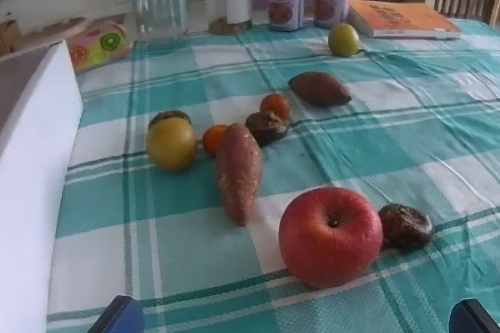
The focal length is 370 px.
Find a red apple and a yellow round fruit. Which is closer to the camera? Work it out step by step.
Red apple: pixel (330, 232), depth ≈ 22.4 cm
Yellow round fruit: pixel (171, 140), depth ≈ 31.1 cm
Depths: 22.4 < 31.1
Closer: red apple
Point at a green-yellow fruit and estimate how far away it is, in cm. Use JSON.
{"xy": [344, 39], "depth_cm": 51.8}
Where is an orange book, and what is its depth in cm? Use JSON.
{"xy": [374, 18], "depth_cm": 62.0}
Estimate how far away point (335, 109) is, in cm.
41.9
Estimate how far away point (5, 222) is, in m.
0.187
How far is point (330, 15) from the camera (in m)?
0.615
